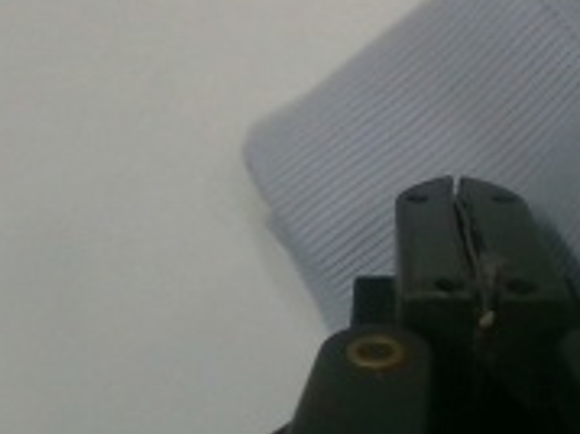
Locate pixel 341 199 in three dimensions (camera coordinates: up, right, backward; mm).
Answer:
(3, 10, -124)

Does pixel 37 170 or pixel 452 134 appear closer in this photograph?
pixel 452 134

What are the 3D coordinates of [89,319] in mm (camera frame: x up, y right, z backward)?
(-21, -40, -150)

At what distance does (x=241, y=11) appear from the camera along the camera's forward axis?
0.555ft

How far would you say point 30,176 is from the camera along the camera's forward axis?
171 millimetres

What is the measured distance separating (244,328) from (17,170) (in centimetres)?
7.2

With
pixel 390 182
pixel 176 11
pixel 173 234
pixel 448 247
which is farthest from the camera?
pixel 176 11

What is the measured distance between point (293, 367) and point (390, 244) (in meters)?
0.033

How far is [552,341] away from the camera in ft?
0.254

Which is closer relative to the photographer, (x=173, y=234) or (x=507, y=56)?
(x=507, y=56)

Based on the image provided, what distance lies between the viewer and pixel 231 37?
0.167m

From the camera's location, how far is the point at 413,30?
0.472 feet

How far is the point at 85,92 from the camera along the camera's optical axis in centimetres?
17.6

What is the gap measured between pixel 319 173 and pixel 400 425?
72mm

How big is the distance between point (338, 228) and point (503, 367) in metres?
0.047

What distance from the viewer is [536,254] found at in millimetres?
85

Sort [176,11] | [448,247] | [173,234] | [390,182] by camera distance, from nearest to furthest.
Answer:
[448,247]
[390,182]
[173,234]
[176,11]

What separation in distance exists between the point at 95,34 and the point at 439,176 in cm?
10.4

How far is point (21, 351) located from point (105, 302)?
20 millimetres

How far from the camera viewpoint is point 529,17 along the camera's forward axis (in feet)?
0.430

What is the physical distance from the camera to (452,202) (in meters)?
0.103

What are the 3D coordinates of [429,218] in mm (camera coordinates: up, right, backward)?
(0, 19, -94)

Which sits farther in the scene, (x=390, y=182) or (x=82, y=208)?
(x=82, y=208)
